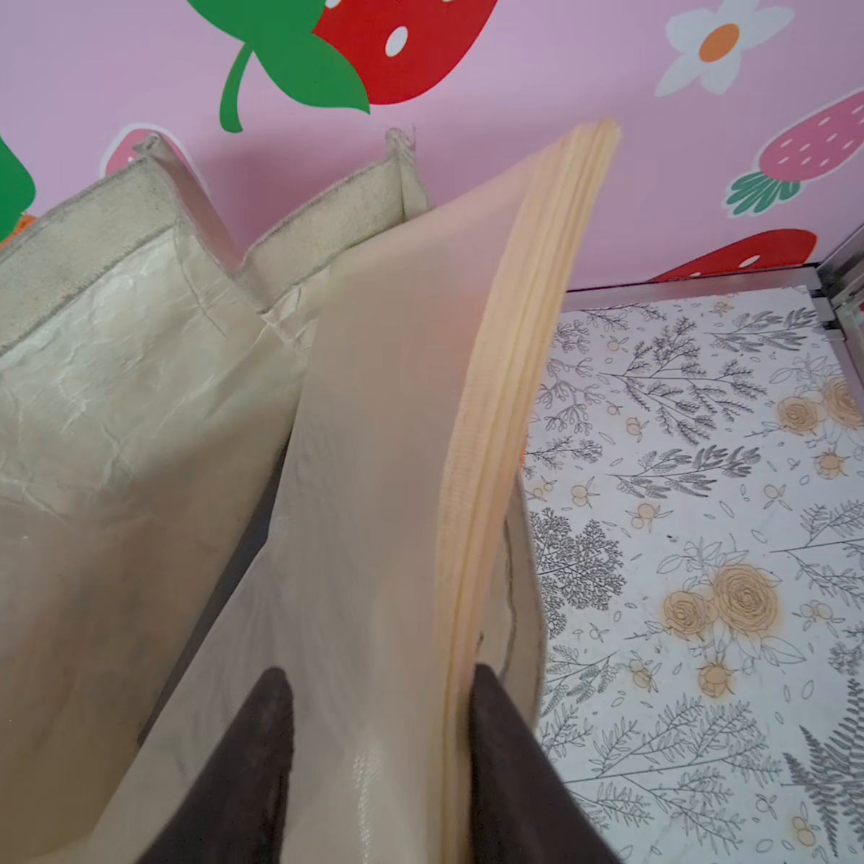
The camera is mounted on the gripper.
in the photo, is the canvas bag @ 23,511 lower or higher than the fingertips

higher

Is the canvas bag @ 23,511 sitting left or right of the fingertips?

left

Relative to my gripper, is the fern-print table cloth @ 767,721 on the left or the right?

right

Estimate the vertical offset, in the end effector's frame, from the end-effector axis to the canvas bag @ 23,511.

down: 2.4 inches

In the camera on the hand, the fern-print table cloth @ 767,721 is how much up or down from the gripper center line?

down: 8.2 inches

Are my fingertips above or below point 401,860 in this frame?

above

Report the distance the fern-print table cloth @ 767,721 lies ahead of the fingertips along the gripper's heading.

5.4 inches

